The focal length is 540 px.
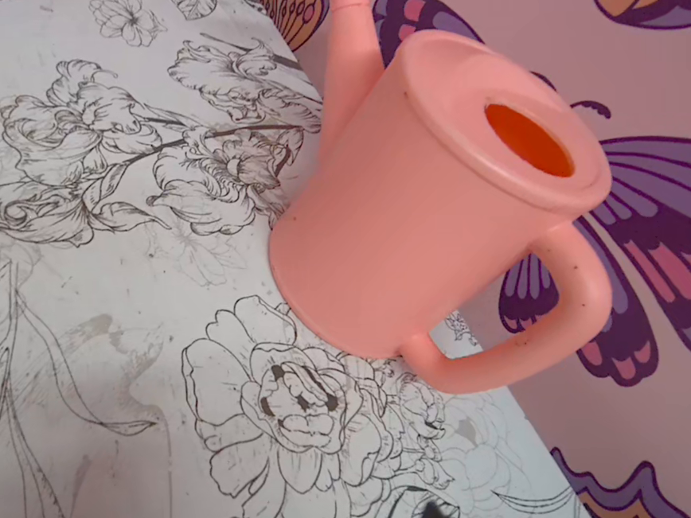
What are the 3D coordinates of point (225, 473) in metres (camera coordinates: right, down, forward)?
(-0.049, 0.082, 0.217)

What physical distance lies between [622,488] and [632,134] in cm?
17.8

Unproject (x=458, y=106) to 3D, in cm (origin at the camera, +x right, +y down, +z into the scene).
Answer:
(3.8, -5.4, 22.8)

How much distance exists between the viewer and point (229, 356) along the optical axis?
24.9cm

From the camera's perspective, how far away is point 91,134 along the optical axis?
277mm

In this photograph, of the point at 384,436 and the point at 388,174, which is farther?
the point at 384,436

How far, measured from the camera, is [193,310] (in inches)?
9.89

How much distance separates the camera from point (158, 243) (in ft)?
0.856

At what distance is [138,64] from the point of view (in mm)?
332

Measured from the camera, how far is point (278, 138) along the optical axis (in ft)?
1.206

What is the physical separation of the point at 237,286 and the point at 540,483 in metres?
0.176

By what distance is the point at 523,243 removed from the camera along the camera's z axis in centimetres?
24.2

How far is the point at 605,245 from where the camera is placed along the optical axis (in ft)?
1.161

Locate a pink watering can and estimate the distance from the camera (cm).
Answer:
[436, 196], 22.6 cm

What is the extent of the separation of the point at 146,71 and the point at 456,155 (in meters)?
0.218

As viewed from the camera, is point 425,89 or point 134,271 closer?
point 425,89

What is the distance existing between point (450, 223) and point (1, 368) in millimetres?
184

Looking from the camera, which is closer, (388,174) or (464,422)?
(388,174)
